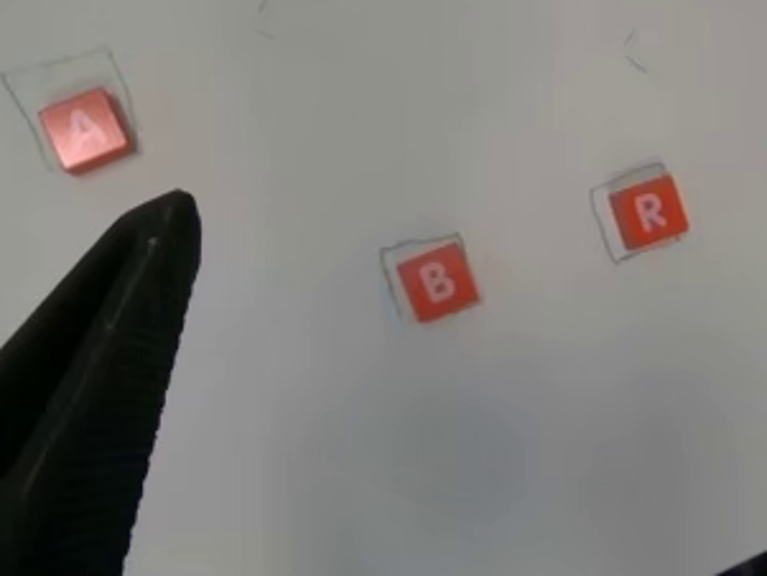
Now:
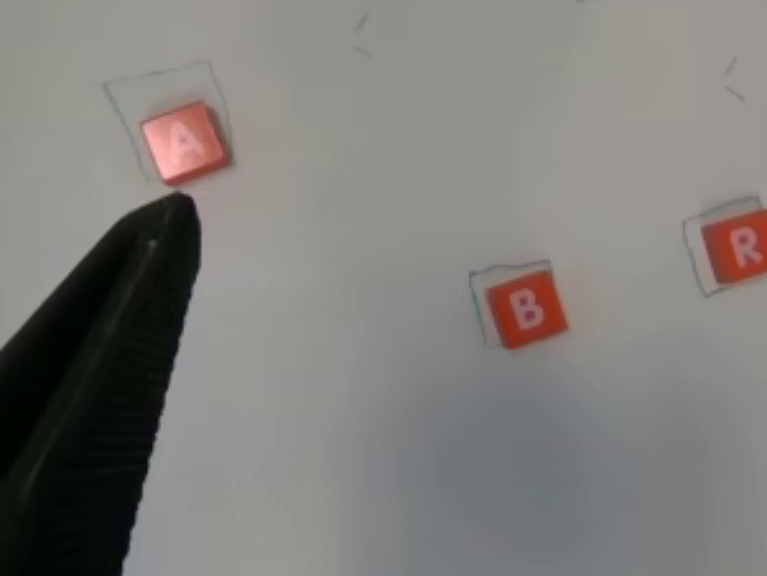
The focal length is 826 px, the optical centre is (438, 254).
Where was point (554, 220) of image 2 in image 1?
[462, 194]
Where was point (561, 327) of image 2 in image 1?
[473, 298]
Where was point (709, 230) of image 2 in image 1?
[616, 197]
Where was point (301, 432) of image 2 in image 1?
[218, 415]
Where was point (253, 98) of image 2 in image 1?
[155, 84]
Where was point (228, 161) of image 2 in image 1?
[131, 148]
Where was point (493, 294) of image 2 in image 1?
[404, 269]
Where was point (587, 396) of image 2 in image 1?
[502, 366]
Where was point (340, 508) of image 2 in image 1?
[260, 489]
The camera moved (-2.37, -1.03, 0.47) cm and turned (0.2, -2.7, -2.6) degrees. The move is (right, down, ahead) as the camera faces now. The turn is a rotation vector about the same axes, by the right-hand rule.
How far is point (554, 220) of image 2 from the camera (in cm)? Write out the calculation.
Same point in image 1: (462, 194)
Lens distortion: small
Corrected for the turn = (462, 194) rotated by (-0.2, 2.7, 2.6) degrees = (504, 199)
Shift in x = 504 - 554 = -50 px
Pixels from centre = 504 - 438 = 66 px
Depth = (focal length * move right - pixels from centre * move ahead) / shift = (826 * (-2.37) - 66 * 0.47) / (-50) = (-1957.62 - 31.02) / (-50) = -1988.64 / (-50) = 39.8 cm
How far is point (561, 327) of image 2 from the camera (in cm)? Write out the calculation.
Same point in image 1: (473, 298)
Lens distortion: small
Corrected for the turn = (473, 298) rotated by (-0.2, 2.7, 2.6) degrees = (510, 303)
Shift in x = 510 - 561 = -51 px
Pixels from centre = 510 - 438 = 72 px
Depth = (focal length * move right - pixels from centre * move ahead) / shift = (826 * (-2.37) - 72 * 0.47) / (-51) = (-1957.62 - 33.84) / (-51) = -1991.46 / (-51) = 39.0 cm
